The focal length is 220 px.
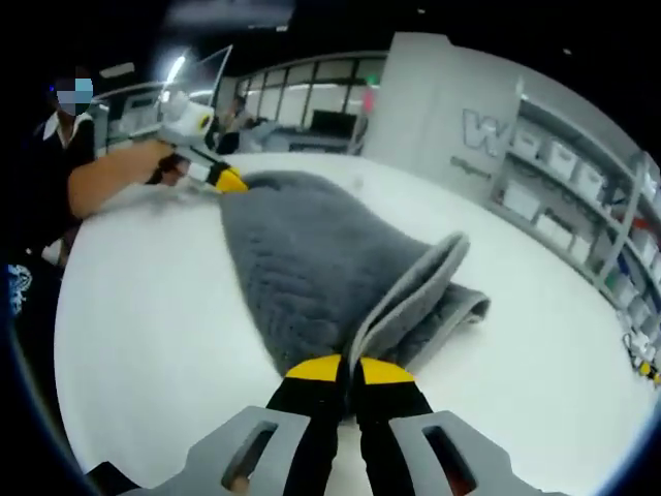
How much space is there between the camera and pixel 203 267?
0.562 ft

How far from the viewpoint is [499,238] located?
481mm

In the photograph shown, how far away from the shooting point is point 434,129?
6.984 feet

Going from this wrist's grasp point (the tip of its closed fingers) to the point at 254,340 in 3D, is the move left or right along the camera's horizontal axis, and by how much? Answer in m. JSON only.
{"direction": "left", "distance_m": 0.071}

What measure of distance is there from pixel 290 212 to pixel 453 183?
8.429 feet

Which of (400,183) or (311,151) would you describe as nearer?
(400,183)

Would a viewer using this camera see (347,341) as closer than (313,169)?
Yes

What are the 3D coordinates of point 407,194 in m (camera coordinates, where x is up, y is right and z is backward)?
(0.170, 0.169, -0.560)

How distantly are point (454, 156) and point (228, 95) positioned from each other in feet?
16.51

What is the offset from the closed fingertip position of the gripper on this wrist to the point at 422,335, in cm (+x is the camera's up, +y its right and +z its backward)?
(0.4, 4.0, -0.4)

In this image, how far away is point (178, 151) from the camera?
211mm

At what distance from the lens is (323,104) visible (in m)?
3.43

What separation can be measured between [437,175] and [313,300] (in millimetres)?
2681

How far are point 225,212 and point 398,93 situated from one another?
283.3 centimetres

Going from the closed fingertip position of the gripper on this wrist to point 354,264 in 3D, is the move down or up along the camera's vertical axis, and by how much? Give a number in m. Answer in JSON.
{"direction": "up", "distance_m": 0.050}

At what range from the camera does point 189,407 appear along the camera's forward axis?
7.6cm

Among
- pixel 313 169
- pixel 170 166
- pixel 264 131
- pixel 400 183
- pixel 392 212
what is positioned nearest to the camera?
pixel 170 166

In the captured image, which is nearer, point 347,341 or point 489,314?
point 347,341

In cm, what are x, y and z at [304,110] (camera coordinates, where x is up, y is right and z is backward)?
(301.9, -83.1, -369.1)

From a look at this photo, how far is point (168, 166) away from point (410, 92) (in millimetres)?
2816

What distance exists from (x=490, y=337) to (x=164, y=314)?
0.942ft

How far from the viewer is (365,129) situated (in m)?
2.44

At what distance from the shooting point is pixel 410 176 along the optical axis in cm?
90.2

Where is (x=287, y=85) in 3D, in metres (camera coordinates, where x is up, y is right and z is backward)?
(3.853, -1.278, -3.649)

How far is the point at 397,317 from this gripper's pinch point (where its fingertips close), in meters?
0.03

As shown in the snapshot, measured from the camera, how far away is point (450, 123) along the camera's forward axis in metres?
2.00

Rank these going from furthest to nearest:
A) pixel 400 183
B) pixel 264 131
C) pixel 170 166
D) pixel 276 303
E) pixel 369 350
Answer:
pixel 264 131 > pixel 400 183 > pixel 170 166 > pixel 276 303 > pixel 369 350
